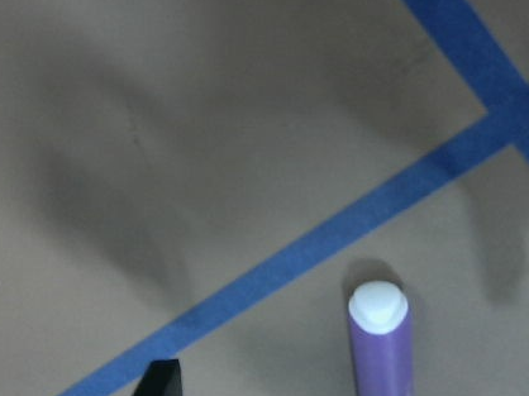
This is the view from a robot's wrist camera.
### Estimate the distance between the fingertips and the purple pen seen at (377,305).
0.9 in

